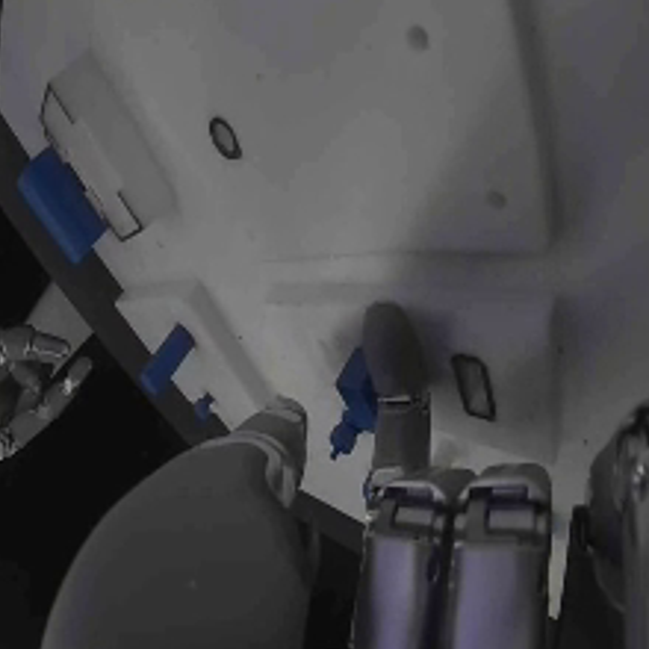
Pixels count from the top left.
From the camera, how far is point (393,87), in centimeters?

approx. 7.9 centimeters

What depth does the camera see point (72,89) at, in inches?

approx. 5.6 inches

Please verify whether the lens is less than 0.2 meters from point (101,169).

yep

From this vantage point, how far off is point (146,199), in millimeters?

approx. 168 millimeters

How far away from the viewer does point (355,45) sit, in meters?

approx. 0.078 meters

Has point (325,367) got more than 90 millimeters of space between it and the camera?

yep

